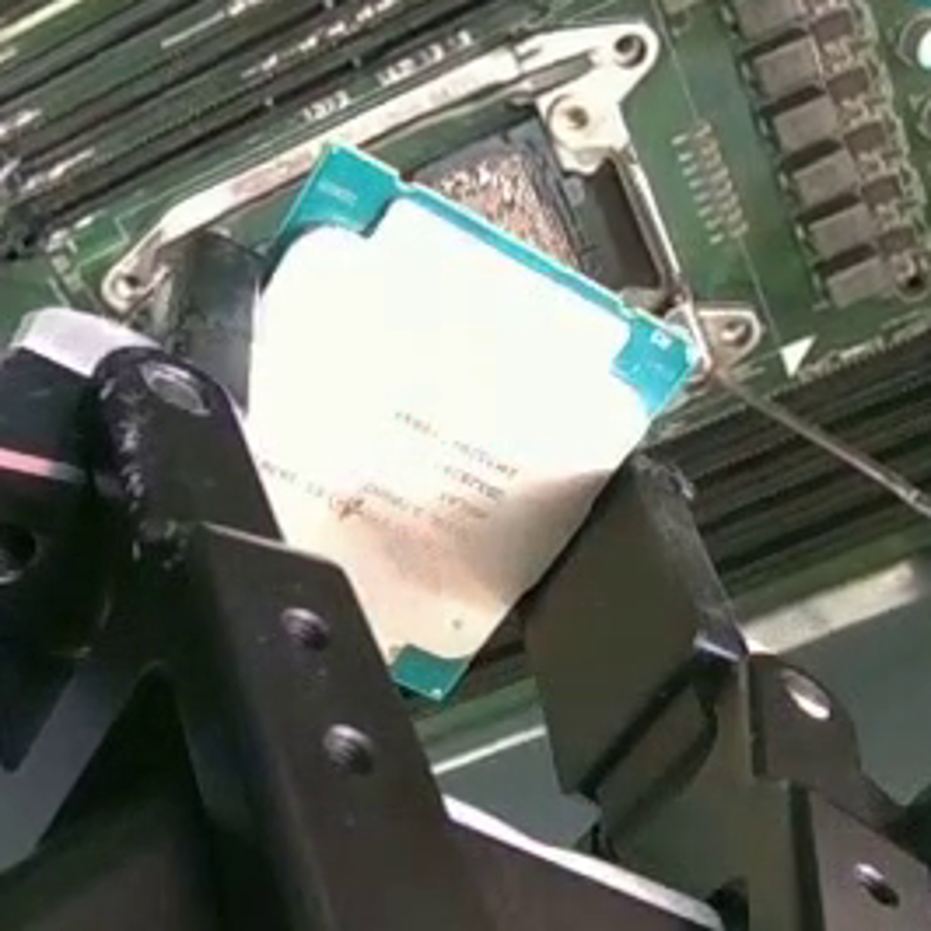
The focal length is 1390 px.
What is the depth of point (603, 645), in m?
0.139
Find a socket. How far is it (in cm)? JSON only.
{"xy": [526, 187], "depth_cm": 23.7}
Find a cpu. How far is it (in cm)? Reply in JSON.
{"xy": [470, 446], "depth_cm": 14.5}
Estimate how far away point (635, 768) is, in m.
0.127
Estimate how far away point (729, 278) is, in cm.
24.9
